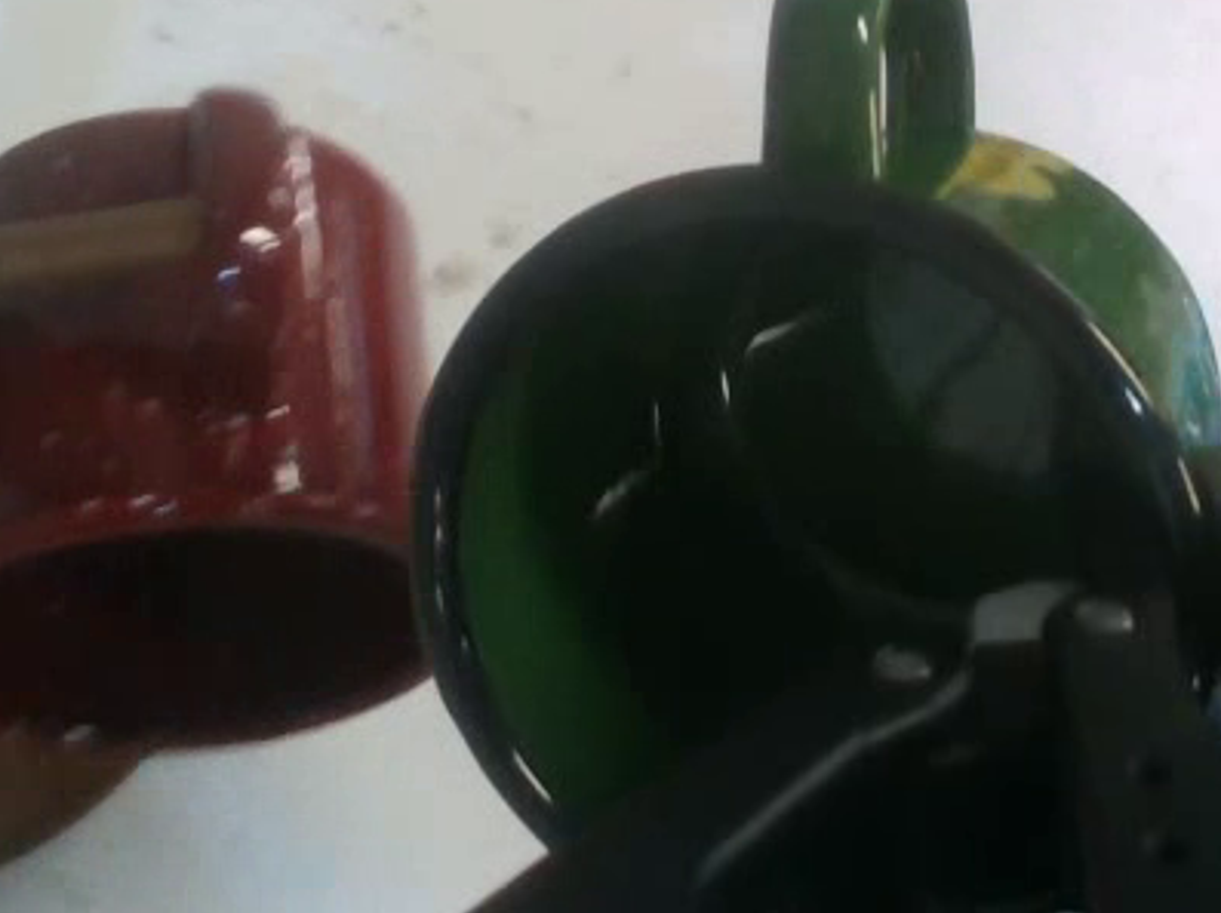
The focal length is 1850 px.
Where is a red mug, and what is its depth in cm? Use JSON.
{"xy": [167, 450], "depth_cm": 29.0}
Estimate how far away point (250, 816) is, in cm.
40.5
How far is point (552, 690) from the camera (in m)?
0.209
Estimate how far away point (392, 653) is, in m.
0.345
